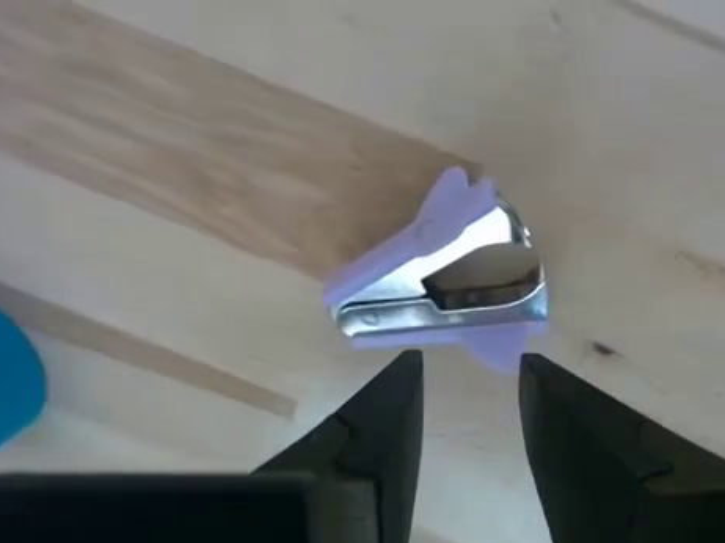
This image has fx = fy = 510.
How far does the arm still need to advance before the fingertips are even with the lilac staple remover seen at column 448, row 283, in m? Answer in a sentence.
Ignoring sideways offset, the lilac staple remover seen at column 448, row 283 is ahead of the fingertips along the tool axis by 0.032 m.
